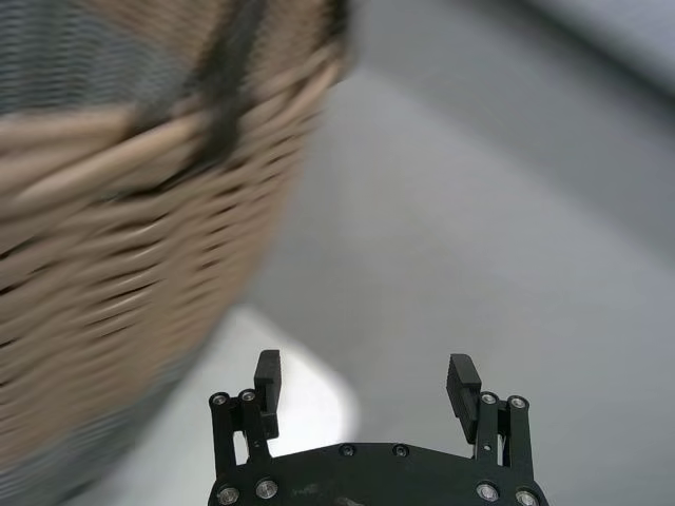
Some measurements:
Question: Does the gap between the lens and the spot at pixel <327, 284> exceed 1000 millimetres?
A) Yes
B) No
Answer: B

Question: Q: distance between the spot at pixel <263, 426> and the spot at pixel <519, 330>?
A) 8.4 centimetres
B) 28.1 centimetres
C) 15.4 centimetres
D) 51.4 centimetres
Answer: D

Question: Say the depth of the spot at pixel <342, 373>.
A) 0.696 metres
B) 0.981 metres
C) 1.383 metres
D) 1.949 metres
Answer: A

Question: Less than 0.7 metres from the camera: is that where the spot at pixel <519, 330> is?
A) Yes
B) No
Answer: A

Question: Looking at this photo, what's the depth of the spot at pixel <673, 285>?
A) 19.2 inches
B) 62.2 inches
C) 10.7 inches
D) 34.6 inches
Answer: A

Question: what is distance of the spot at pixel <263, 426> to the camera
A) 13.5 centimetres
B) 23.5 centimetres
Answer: A

